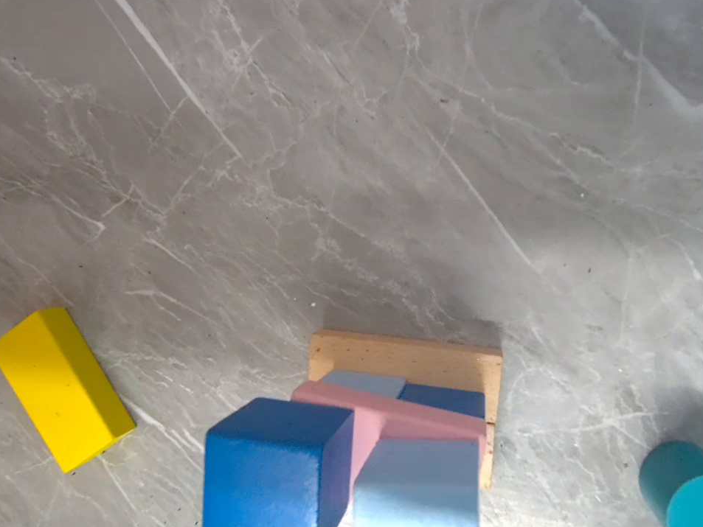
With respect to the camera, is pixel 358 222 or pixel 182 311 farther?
pixel 182 311

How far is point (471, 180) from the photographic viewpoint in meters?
0.194

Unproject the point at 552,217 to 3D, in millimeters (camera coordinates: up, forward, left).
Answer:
(17, 185, -78)

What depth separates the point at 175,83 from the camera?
0.227 meters

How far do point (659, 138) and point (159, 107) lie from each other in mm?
201

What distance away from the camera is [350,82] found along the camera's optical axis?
207 mm

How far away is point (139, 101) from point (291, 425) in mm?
160

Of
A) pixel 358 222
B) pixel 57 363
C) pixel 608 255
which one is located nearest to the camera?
pixel 608 255

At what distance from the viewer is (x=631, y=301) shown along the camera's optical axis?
177 mm

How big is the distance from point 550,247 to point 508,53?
0.071 meters

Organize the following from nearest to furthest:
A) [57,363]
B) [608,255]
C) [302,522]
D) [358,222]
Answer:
1. [302,522]
2. [608,255]
3. [358,222]
4. [57,363]

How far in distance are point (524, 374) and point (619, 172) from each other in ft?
0.266

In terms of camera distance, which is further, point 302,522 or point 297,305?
point 297,305

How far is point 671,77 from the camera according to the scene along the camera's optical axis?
0.569 feet

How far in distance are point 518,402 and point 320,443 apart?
10.1cm

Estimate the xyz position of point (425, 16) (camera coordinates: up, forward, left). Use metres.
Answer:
(0.088, 0.198, -0.030)

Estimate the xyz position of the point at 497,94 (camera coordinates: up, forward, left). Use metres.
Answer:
(0.060, 0.191, -0.057)

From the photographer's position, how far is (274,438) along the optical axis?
0.407 ft

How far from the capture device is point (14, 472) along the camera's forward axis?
254 millimetres

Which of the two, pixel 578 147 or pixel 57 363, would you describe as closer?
pixel 578 147

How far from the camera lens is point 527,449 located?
188 mm

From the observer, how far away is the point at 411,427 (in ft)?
0.464

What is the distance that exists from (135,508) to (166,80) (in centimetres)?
17.8
